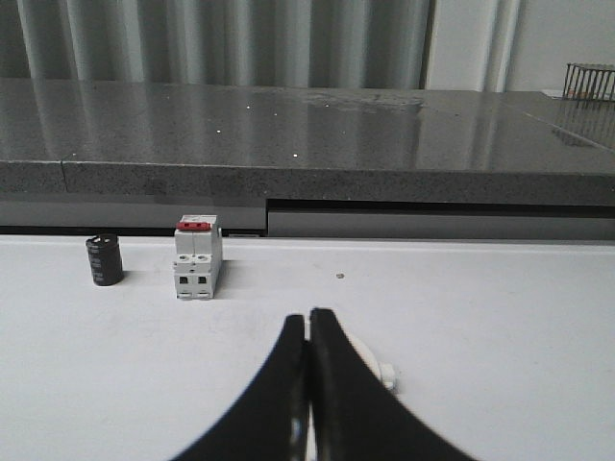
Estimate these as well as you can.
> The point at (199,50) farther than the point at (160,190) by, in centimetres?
About 47.0 cm
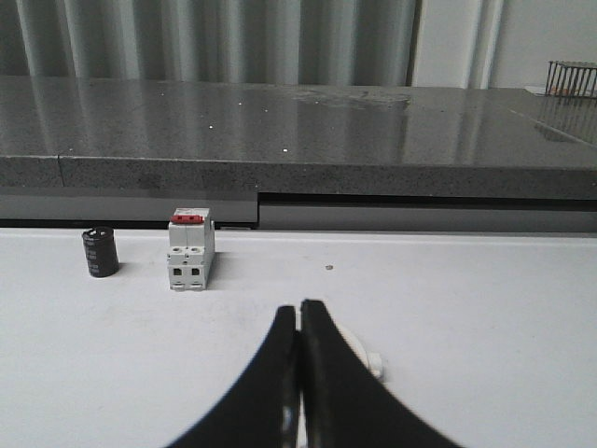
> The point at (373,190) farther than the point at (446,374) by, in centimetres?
About 18.5 cm
